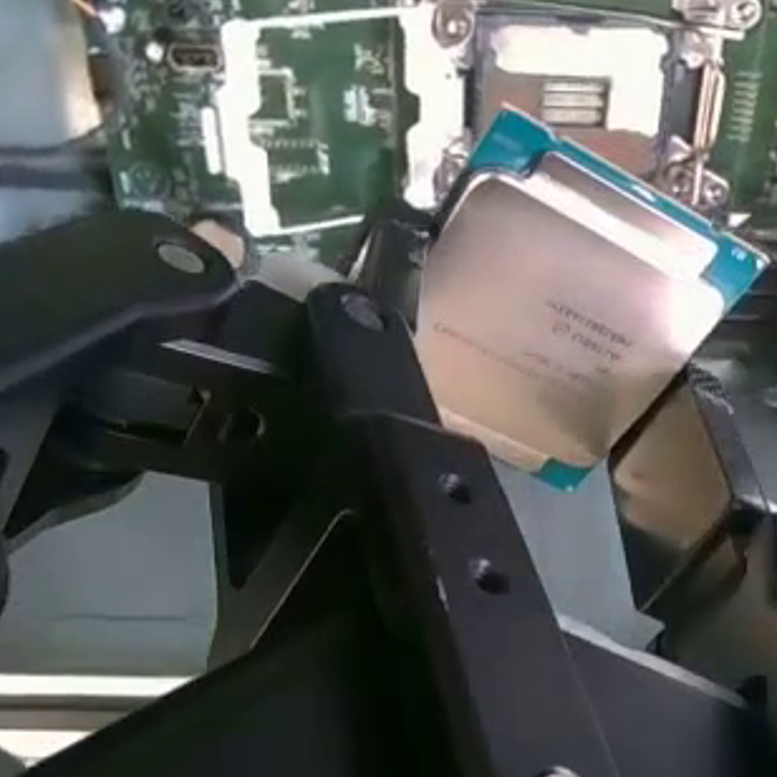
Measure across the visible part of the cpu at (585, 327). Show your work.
Actual size ≈ 4.2 cm
Opposite edges: (434, 236), (670, 378)
Size in pixels = √((670 − 434)² + (378 − 236)²) = 275 px
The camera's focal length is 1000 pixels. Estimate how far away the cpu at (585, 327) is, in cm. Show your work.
Depth = focal length × actual size ÷ size in pixels = 1000 × 4.2 ÷ 275 = 15.3 cm
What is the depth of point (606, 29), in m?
0.284
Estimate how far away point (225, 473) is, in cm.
10.4
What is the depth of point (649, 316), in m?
0.144
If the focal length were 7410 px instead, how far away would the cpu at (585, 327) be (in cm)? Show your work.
Depth = focal length × actual size ÷ size in pixels = 7410 × 4.2 ÷ 275 = 113.2 cm
